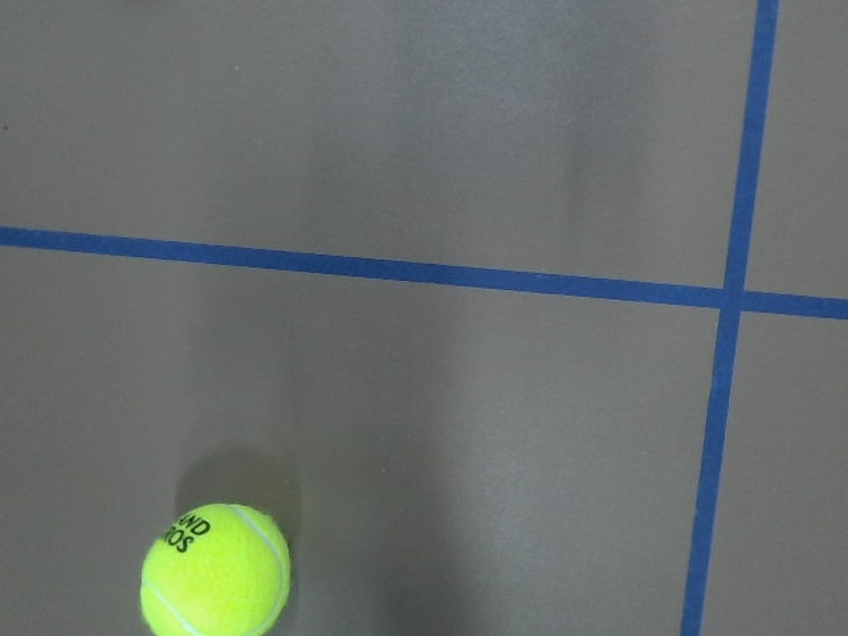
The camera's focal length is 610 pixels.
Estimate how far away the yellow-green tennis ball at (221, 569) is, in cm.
27.4
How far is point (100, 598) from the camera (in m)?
0.339
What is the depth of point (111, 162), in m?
0.321
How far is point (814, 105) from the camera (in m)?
0.295
